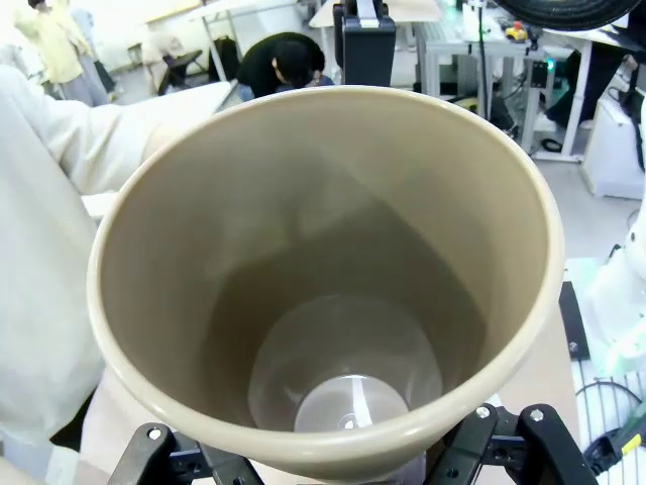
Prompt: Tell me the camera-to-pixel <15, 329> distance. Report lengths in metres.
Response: 0.33 m.

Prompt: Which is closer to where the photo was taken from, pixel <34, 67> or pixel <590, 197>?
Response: Pixel <590, 197>.

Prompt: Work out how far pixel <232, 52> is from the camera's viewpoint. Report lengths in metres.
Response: 3.11 m.

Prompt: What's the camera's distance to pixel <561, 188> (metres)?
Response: 1.69 m.

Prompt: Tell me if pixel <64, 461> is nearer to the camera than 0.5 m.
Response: No.

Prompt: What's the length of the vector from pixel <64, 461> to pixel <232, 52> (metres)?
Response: 3.45 m.

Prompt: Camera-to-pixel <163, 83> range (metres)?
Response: 3.15 m.

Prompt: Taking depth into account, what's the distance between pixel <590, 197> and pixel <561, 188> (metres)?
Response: 0.18 m.

